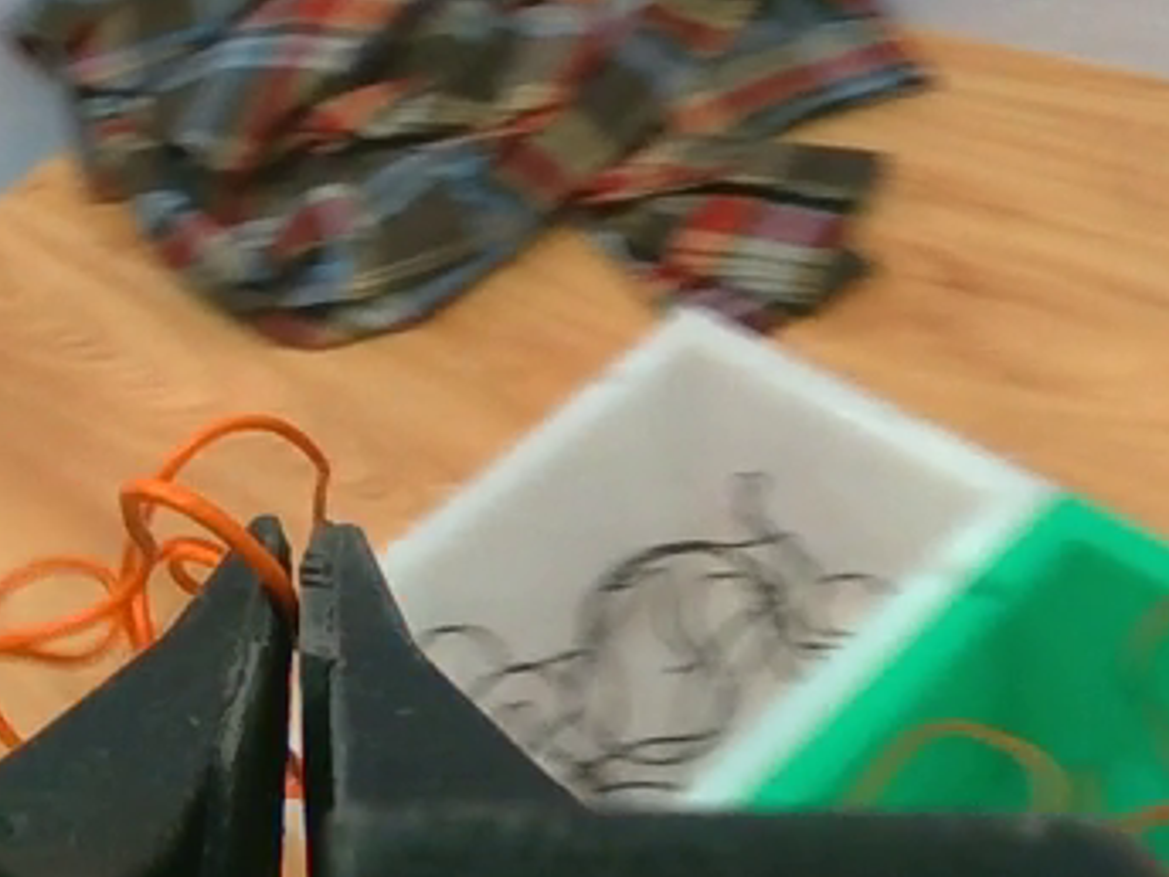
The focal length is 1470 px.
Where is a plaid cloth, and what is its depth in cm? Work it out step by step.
Position in the image: (344, 45)
Opposite edges: (68, 88), (906, 55)
Span in the image = sqrt((906 - 68)**2 + (88 - 55)**2) = 839 px
Actual span ~ 40.2 cm
Depth = focal length * actual span / span in the image = 1470 * 40.2 / 839 = 70.4 cm
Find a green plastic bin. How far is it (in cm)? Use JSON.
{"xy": [1014, 664], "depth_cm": 33.5}
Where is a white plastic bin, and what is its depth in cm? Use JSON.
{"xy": [705, 409], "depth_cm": 42.7}
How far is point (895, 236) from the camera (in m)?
0.54
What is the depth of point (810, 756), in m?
0.31
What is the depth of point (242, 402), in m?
0.58
